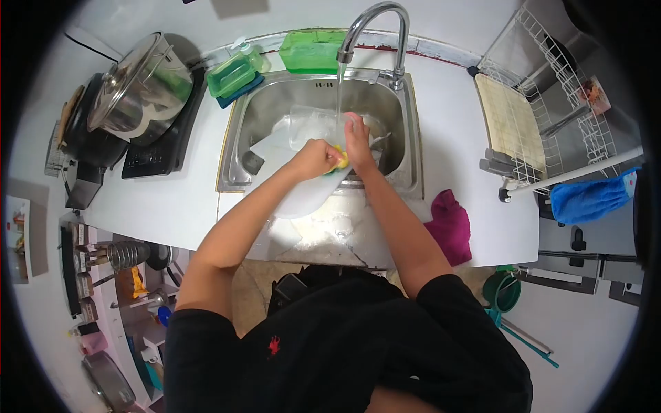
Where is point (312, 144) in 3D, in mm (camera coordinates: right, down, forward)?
(-30, -141, 384)

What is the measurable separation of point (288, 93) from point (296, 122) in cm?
11.2

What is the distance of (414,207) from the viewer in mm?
413

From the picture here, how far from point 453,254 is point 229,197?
511 mm

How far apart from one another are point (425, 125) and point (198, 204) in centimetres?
58.2

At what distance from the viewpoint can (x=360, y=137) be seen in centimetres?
40.0

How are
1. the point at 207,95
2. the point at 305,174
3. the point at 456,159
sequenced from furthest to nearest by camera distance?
the point at 207,95, the point at 456,159, the point at 305,174

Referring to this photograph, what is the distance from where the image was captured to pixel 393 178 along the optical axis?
1.415 feet

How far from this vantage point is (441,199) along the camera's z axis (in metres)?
0.400

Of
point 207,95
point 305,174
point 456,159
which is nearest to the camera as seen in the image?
point 305,174

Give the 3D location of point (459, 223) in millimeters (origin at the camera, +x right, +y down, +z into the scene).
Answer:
(276, 9, 382)

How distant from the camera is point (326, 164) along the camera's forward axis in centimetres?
38.9

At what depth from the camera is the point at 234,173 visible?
0.463 metres

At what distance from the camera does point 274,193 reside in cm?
31.7

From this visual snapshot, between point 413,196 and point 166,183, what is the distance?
660 millimetres

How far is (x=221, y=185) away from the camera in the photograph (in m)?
0.451

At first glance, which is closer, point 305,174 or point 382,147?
point 305,174

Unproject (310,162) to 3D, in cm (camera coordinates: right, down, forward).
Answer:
(-3.2, -10.1, 36.8)

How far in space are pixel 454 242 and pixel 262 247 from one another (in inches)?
15.92

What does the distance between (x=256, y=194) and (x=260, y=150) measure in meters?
0.251

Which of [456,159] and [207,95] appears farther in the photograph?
[207,95]

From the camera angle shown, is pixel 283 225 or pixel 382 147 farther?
pixel 382 147

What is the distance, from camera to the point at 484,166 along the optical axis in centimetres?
36.9
